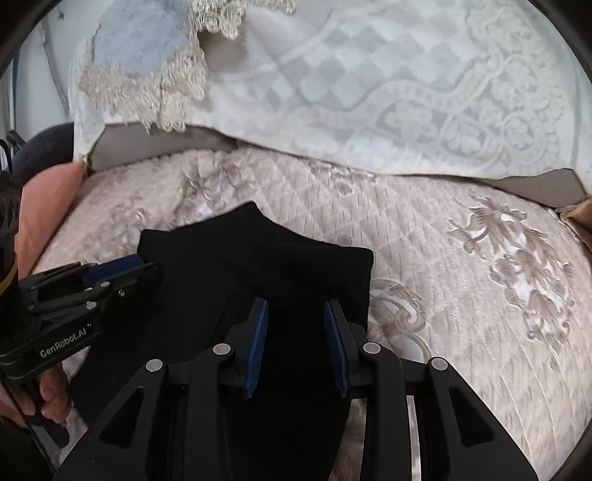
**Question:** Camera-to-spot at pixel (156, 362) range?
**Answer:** 2.5 inches

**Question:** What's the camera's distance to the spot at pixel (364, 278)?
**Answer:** 5.1 inches

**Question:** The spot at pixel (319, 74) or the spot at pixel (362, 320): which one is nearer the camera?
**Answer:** the spot at pixel (362, 320)

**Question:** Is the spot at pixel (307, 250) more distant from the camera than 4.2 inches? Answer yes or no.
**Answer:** yes

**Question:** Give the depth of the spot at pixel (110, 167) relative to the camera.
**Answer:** 17.0 inches

